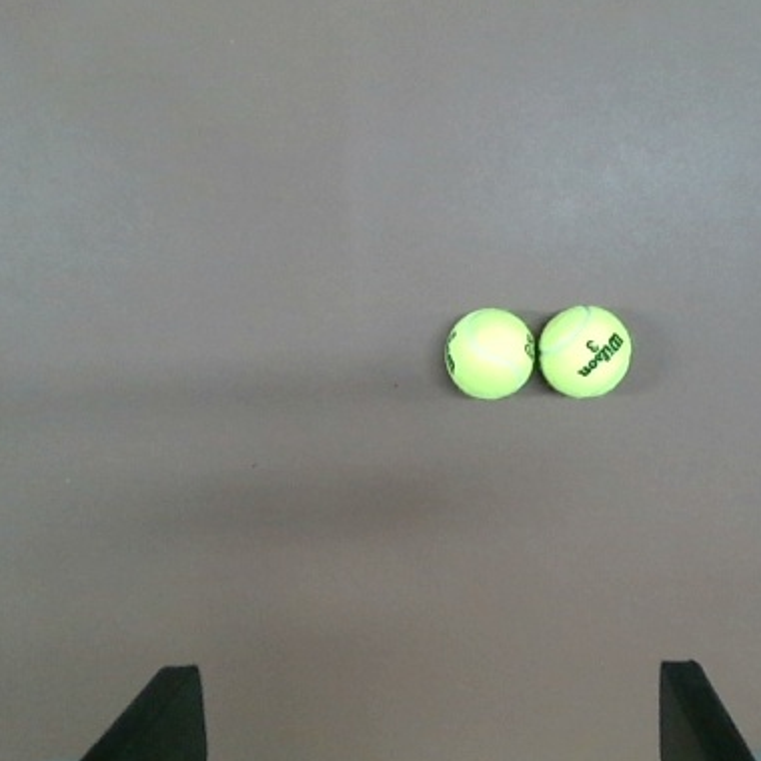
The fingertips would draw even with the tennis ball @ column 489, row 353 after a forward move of 402 millimeters.
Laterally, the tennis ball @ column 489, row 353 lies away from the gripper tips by 19 millimeters right.
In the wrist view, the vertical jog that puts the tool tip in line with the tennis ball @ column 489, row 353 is 44 millimeters up.
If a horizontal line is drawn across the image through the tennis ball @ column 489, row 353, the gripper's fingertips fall below it.
